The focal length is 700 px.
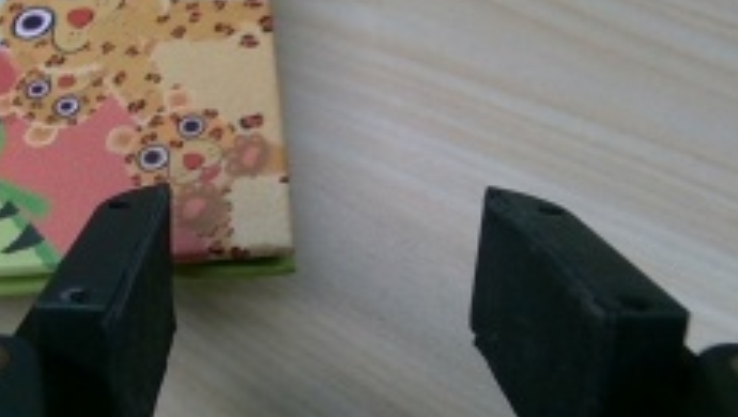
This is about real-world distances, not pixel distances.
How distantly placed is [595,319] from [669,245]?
3.27 inches

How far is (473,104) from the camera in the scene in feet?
0.54

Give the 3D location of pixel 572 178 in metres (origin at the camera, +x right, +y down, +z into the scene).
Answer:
(0.042, -0.007, 0.155)

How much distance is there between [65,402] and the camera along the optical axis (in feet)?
0.22

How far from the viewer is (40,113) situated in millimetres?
116

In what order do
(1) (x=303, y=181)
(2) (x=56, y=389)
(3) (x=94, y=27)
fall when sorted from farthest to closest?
(1) (x=303, y=181)
(3) (x=94, y=27)
(2) (x=56, y=389)

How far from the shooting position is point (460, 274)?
0.14 metres

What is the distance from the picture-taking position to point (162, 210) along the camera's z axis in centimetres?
8.7

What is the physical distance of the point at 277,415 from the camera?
0.12 metres

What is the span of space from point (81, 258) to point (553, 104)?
0.12 metres

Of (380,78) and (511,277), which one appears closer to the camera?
(511,277)

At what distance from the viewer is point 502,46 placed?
0.17 meters

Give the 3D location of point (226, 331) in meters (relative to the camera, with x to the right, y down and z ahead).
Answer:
(-0.028, 0.024, 0.132)

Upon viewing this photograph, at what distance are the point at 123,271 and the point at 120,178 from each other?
3.0 centimetres

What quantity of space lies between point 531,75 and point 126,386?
0.417ft

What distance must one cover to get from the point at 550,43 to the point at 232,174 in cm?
9.9

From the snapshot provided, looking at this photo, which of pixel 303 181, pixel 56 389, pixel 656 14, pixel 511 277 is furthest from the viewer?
pixel 656 14

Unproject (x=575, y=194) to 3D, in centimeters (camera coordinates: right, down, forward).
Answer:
(4.2, -0.3, 15.3)

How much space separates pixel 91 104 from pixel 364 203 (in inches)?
2.34

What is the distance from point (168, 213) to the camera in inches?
3.52

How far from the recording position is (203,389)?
0.412ft

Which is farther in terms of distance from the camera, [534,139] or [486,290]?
[534,139]

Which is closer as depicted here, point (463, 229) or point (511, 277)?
point (511, 277)
